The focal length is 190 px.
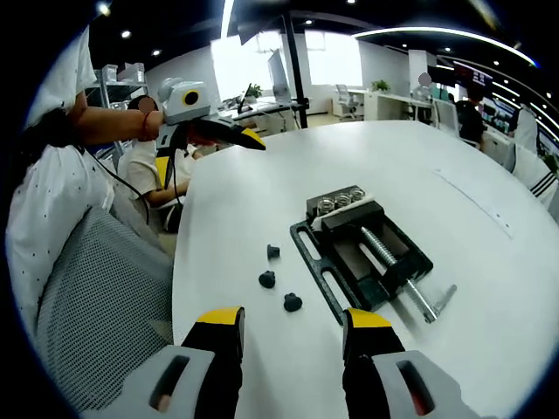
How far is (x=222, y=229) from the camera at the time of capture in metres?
0.284

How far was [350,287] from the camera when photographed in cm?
17.6

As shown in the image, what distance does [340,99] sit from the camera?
11.802ft

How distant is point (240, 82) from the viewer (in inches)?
123.78

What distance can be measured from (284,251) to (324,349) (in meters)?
0.130

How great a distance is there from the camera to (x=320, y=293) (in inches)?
7.30

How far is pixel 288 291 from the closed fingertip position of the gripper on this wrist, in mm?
68

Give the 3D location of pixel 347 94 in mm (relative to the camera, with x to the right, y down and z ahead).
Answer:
(1358, -2984, 3444)

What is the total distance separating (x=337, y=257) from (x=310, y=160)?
11.95 inches

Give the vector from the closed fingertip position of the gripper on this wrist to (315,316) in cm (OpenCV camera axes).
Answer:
(2.2, 3.2, 4.1)

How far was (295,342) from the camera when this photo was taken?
0.148m

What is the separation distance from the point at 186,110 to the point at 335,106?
480.8 cm

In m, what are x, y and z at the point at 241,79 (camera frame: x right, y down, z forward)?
(-1.051, -3.141, 3.109)

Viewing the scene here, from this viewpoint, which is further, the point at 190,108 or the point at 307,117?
the point at 307,117

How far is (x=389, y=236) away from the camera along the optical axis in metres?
0.198

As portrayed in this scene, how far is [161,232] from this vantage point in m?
0.908

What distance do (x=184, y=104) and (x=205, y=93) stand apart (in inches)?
1.42

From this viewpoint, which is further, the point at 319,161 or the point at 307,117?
the point at 307,117

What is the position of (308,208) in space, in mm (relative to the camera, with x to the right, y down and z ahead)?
(25, -18, 236)

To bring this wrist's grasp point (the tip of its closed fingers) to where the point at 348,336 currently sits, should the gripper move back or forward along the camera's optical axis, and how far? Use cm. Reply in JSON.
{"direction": "back", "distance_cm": 4.8}

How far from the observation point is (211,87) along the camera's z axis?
2993 mm

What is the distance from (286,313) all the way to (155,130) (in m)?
0.348

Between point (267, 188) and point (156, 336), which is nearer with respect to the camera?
point (156, 336)

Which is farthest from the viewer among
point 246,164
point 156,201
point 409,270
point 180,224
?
point 156,201

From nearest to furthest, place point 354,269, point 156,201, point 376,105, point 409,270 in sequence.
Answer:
1. point 409,270
2. point 354,269
3. point 156,201
4. point 376,105

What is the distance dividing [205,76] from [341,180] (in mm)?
4351

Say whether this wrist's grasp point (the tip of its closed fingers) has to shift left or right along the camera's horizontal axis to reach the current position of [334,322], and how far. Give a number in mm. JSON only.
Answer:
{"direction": "right", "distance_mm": 40}
